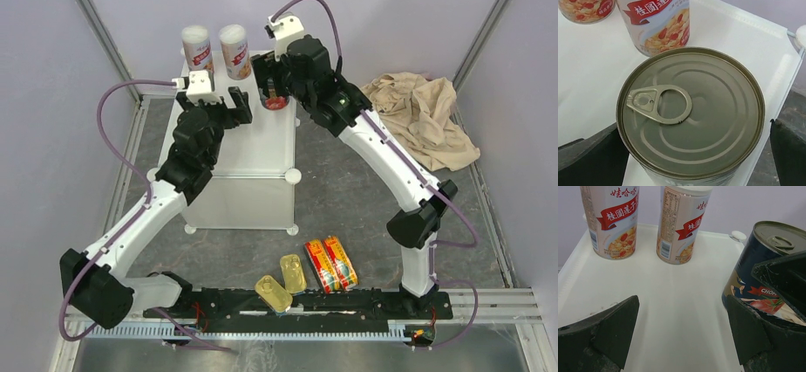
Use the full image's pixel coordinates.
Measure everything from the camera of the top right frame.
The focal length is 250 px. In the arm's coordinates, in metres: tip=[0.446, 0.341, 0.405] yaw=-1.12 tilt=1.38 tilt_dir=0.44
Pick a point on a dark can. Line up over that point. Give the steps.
Dark can: pixel (690, 114)
Where the gripper would land: (700, 126)
Error right in the picture ≈ -0.005 m
Error up in the picture ≈ -0.004 m
Picture right, in the arm's axes = (cos(yaw), sin(yaw)) = (cos(-1.12), sin(-1.12)) = (0.436, -0.900)
Picture up, in the arm's axes = (-sin(yaw), cos(yaw)) = (0.900, 0.436)
Move = error right × picture right + error up × picture up = -0.005 × (0.436, -0.900) + (-0.004) × (0.900, 0.436) = (-0.006, 0.003) m
New position = tip + move = (0.446, 0.341) + (-0.006, 0.003) = (0.440, 0.344) m
Length of the move = √((-0.006)² + 0.003²) = 0.007 m
Lined up before moving (within 0.02 m)? 0.007 < 0.02, so yes
